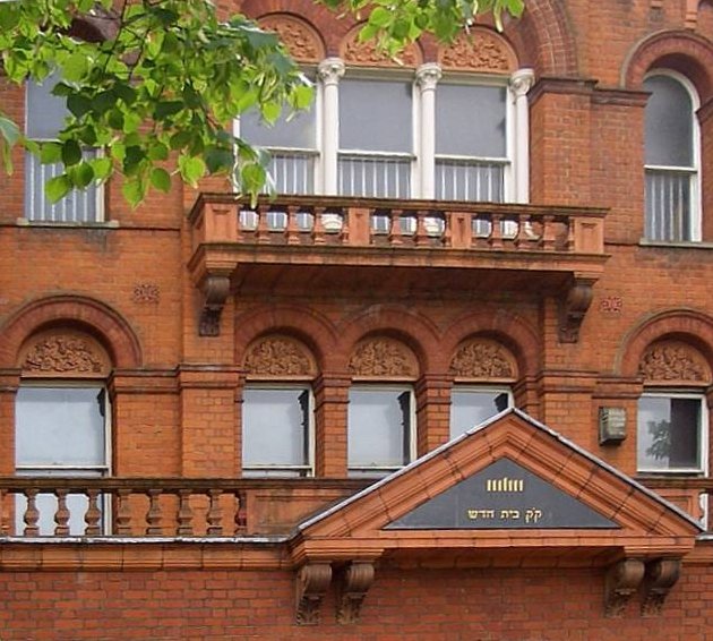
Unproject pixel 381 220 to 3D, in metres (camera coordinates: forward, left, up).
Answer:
(25.97, -0.29, 1.13)

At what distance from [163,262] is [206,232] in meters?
1.16

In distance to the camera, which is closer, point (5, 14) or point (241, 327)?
point (5, 14)

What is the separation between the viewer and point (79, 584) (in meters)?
22.1

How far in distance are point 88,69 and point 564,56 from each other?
12248mm

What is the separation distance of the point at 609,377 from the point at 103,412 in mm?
5776

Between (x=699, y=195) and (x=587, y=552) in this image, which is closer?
(x=587, y=552)

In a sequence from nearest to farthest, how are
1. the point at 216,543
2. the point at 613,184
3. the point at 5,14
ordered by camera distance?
1. the point at 5,14
2. the point at 216,543
3. the point at 613,184

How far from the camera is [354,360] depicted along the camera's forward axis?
1030 inches

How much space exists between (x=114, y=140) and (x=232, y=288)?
31.9 ft

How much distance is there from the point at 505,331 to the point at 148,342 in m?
4.09

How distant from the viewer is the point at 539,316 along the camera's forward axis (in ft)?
86.3

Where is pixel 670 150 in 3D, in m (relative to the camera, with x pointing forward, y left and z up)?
(27.67, -3.77, 2.05)

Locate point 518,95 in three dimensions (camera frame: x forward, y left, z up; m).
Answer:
(26.94, -1.90, 2.63)

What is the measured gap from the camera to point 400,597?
22.9 m

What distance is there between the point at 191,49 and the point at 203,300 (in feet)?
33.2

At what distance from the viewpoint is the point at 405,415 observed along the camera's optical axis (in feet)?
86.4

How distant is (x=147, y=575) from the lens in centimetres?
2220

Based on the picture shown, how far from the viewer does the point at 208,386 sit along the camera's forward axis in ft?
82.5

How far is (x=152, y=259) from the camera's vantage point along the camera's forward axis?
25578 millimetres

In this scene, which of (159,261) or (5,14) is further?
(159,261)

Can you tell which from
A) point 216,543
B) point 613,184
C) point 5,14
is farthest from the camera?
point 613,184

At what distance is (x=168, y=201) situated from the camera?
84.3 ft
